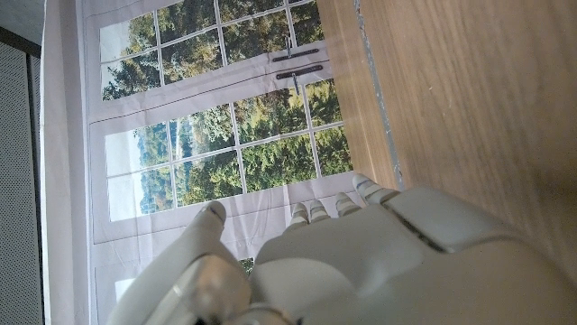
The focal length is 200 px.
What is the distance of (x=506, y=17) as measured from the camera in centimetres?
9.3

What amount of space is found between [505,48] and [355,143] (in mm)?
340

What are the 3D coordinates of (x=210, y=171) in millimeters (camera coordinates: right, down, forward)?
(-204, 10, 555)

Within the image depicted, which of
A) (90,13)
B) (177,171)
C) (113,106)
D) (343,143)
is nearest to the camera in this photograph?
(343,143)

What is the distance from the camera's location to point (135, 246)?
0.56m

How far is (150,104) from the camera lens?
0.60 m

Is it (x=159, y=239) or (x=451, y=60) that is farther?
(x=159, y=239)

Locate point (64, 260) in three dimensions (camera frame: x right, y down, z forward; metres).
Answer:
(-0.636, 0.246, 0.581)

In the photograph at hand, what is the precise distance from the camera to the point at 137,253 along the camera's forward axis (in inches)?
21.94

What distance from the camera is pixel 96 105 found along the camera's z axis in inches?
24.61

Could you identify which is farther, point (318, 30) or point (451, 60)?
point (318, 30)

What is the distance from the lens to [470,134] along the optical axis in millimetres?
126

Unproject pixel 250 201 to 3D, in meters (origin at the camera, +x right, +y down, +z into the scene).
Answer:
(-0.091, 0.083, 0.535)

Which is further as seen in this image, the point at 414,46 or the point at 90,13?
the point at 90,13

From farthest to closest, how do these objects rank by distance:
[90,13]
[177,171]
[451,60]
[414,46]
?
[90,13], [177,171], [414,46], [451,60]

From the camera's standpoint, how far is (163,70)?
1.991ft

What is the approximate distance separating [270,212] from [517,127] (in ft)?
1.55

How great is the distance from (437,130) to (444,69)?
1.62 inches

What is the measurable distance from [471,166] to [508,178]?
0.03 m

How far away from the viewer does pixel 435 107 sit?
6.03 inches

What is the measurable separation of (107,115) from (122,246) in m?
0.37

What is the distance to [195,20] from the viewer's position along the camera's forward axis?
0.61m

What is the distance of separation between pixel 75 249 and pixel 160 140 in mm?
385
